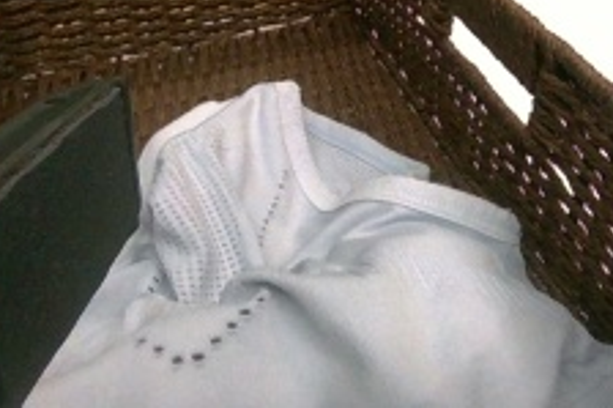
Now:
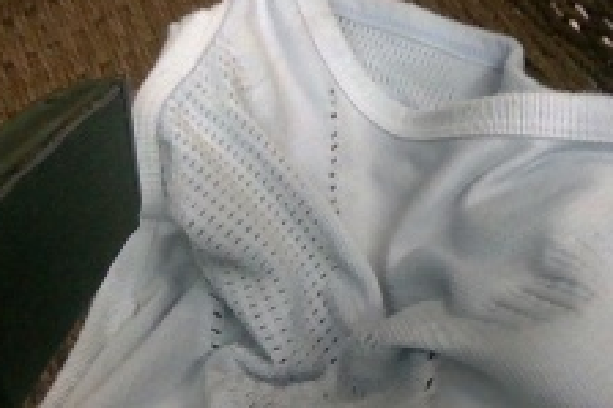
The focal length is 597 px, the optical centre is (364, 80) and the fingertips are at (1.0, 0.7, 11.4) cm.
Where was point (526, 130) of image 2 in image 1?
[391, 198]
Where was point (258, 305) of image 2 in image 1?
[182, 266]
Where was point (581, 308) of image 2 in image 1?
[367, 275]
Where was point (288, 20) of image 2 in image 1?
[270, 121]
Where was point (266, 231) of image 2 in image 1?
[203, 225]
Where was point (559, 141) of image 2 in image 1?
[411, 209]
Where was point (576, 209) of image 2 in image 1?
[400, 239]
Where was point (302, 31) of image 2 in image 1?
[277, 130]
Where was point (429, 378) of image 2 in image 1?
[262, 297]
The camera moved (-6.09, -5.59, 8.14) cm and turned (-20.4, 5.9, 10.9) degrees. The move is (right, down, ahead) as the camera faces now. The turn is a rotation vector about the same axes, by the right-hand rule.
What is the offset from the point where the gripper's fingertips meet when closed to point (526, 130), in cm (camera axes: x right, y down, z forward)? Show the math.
Match in image 1: (391, 198)
Lens distortion: small
Without the rotation = (391, 198) rotated by (20.4, -5.9, -10.9) degrees = (331, -17)
Shift in x = 331 - 526 = -195 px
Pixels from centre = 331 - 364 = -33 px
Depth = (focal length × move right - pixels from centre × move ahead) / shift = (597 × (-6.09) - (-33) × 8.14) / (-195) = (-3635.73 - (-268.62)) / (-195) = -3367.11 / (-195) = 17.3 cm
Right of the camera = (x - centre x) × depth / focal length = (526 - 364) × 17.3 / 597 = 4.7 cm
Down from the camera = (y - centre y) × depth / focal length = (130 - 80) × 17.3 / 597 = 1.4 cm
Offset = (right, down, depth) - fingertips = (4.7, 1.4, 17.3) - (1.0, 0.7, 11.4) = (3.7, 0.7, 5.9) cm
Is that point where the fingertips would close? no
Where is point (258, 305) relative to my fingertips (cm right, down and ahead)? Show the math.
Match in image 1: (182, 266)
Lens distortion: small
Without the rotation = (182, 266) rotated by (20.4, -5.9, -10.9) degrees = (143, 87)
Shift in y = 87 - 305 = -218 px
Pixels from centre = 87 - 80 = 7 px
Depth = (focal length × move down - pixels from centre × move ahead) / shift = (597 × (-5.59) - 7 × 8.14) / (-218) = (-3337.23 - 56.98) / (-218) = -3394.21 / (-218) = 15.6 cm
Right of the camera = (x - centre x) × depth / focal length = (258 - 364) × 15.6 / 597 = -2.8 cm
Down from the camera = (y - centre y) × depth / focal length = (305 - 80) × 15.6 / 597 = 5.9 cm
Offset = (right, down, depth) - fingertips = (-2.8, 5.9, 15.6) - (1.0, 0.7, 11.4) = (-3.8, 5.2, 4.2) cm
Is that point where the fingertips would close? no
